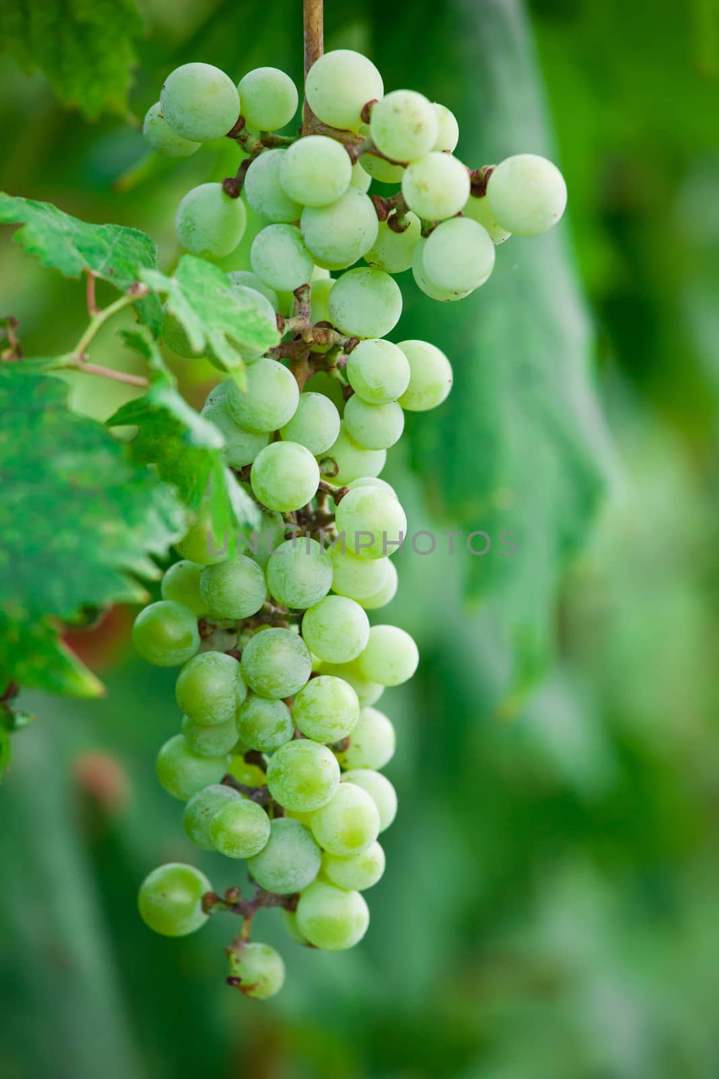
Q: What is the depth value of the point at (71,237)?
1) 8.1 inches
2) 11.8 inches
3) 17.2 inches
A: 2) 11.8 inches
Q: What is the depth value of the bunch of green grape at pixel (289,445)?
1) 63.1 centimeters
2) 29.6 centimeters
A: 2) 29.6 centimeters
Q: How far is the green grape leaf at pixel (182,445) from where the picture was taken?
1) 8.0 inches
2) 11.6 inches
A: 2) 11.6 inches
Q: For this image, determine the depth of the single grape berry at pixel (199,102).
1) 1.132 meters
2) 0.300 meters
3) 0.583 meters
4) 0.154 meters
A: 2) 0.300 meters
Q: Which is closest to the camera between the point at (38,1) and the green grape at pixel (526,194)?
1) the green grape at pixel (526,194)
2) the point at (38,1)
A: 1) the green grape at pixel (526,194)
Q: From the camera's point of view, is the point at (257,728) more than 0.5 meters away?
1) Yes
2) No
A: 2) No
